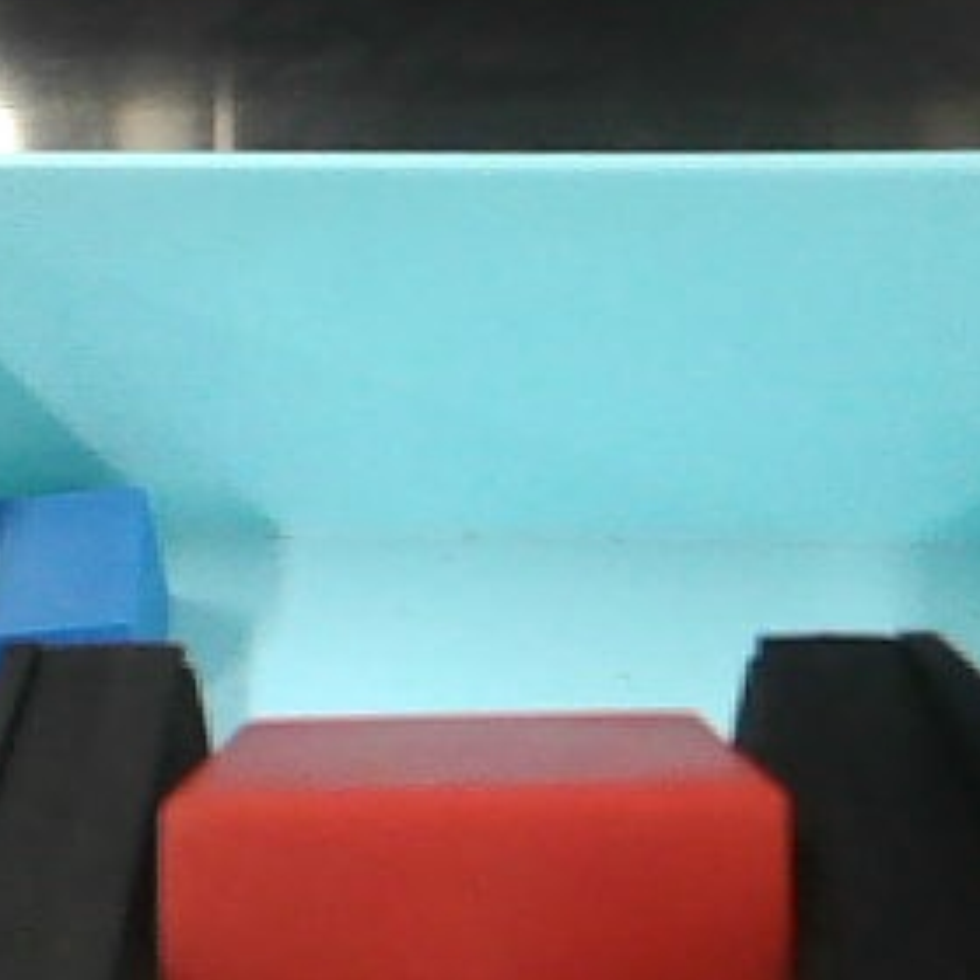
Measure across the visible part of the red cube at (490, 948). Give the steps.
True size ≈ 3.2 cm
Edge pixels: (162, 948), (789, 948)
Apparent size = 789 - 162 = 627 px
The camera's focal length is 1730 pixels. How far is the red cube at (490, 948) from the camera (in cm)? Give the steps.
Distance from the camera = focal length * true size / apparent size = 1730 * 3.2 / 627 = 8.8 cm
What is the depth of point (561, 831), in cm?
9.1
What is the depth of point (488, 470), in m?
0.371
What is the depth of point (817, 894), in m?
0.087
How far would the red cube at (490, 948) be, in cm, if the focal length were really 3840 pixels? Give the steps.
Distance from the camera = focal length * true size / apparent size = 3840 * 3.2 / 627 = 19.6 cm
